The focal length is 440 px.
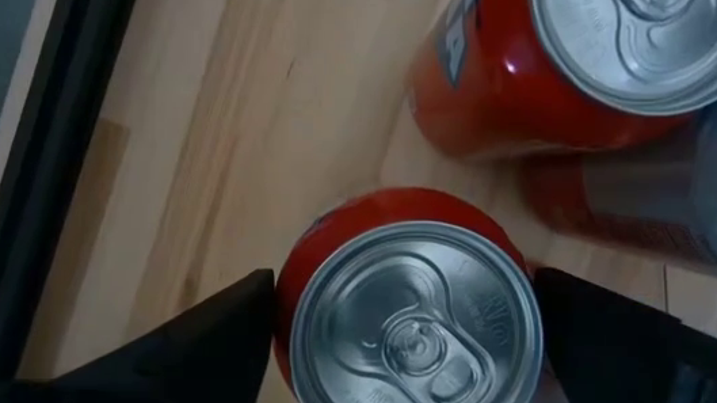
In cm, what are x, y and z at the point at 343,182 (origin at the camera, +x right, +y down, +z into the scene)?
(-0.7, -0.8, 20.0)

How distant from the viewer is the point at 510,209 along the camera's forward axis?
20.4 cm

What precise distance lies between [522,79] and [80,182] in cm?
18.9

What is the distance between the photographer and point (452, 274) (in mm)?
85

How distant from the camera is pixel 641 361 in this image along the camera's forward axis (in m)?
0.068

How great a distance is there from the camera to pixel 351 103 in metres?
0.197

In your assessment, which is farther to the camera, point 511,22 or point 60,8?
point 60,8

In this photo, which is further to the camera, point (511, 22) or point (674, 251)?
point (674, 251)

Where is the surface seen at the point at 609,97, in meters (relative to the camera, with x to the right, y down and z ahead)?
(0.046, -0.019, 0.081)

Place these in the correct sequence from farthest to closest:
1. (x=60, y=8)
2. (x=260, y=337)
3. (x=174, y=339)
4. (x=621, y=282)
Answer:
(x=621, y=282) → (x=60, y=8) → (x=260, y=337) → (x=174, y=339)

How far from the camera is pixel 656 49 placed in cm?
7.9

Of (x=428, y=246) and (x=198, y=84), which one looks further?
(x=198, y=84)

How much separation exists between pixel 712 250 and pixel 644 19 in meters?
0.065

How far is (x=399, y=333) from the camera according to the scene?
0.085m

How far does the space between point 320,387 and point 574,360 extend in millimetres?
51

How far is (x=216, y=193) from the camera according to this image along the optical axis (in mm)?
198

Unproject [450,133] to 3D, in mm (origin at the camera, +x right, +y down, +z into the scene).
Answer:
(33, -24, 158)

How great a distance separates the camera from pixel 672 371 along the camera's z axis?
6.3 centimetres

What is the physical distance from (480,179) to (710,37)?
12.5 centimetres

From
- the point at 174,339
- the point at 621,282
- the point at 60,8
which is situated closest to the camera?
the point at 174,339

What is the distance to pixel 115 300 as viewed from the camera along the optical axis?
0.200m

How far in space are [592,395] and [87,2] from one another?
8.48 inches

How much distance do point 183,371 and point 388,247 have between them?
0.041 m
